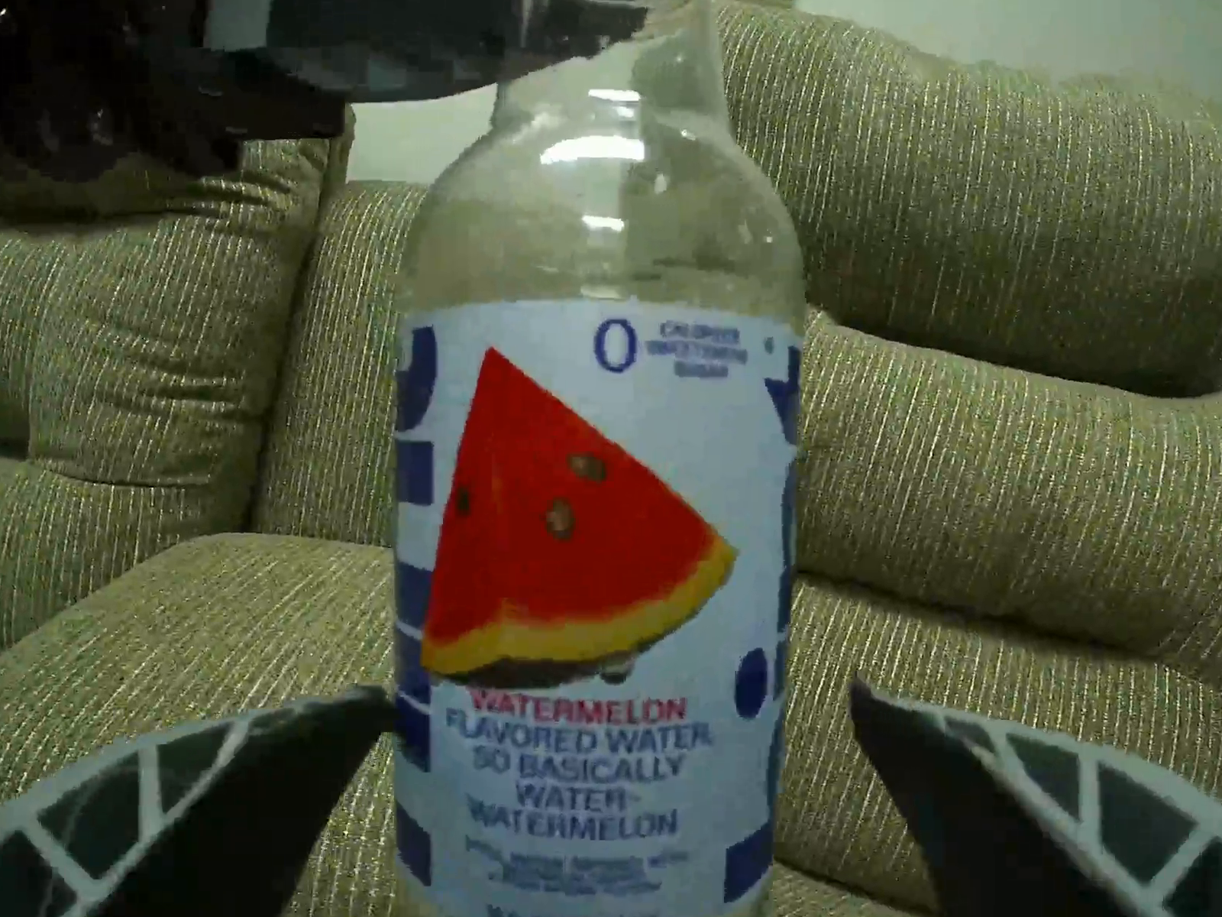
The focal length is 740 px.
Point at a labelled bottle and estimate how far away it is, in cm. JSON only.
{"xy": [602, 272], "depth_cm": 8.8}
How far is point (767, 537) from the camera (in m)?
0.096
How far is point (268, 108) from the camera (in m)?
0.144
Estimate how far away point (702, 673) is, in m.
0.093
